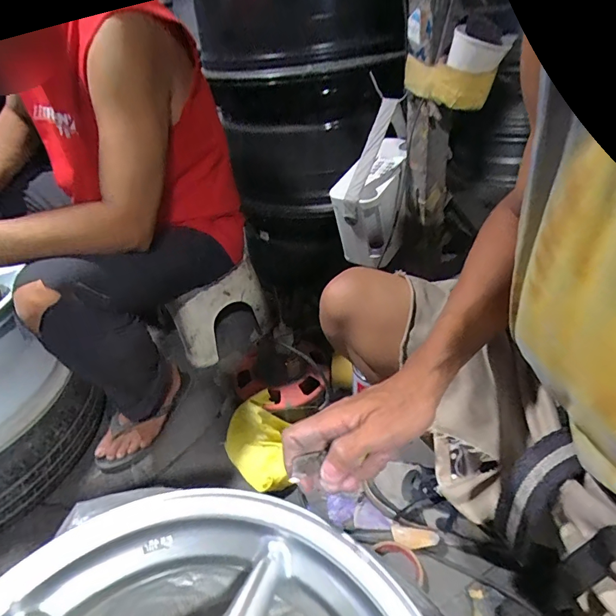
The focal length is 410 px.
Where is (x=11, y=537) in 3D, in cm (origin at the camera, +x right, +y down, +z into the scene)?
(-50.9, 39.4, 71.0)

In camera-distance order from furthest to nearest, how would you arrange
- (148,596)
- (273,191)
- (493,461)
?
(273,191)
(493,461)
(148,596)

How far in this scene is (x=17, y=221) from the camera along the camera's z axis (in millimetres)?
535

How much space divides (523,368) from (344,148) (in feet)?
2.637

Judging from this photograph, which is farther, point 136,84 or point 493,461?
point 136,84

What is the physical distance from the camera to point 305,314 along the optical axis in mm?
952

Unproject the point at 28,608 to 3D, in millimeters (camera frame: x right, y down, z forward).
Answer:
(-228, 245, 337)

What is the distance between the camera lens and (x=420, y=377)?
1.176 feet

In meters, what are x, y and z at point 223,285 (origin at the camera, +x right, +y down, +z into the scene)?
(-0.191, -0.051, 0.934)

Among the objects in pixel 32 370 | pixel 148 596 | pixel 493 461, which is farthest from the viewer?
pixel 32 370

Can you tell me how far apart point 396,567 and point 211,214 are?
26.81 inches

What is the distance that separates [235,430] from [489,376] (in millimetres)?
516

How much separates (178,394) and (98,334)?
0.355 m

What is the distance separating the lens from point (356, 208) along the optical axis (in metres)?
0.712

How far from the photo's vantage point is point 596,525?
0.321 meters

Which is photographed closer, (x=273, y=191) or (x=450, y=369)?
(x=450, y=369)

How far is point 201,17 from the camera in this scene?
1.101 metres

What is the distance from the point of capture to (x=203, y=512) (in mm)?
383

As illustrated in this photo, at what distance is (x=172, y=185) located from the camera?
701 millimetres

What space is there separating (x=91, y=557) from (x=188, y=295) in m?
0.602

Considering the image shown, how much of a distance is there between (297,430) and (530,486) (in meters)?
0.211

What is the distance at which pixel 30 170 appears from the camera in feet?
2.669

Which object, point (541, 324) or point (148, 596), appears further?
point (148, 596)
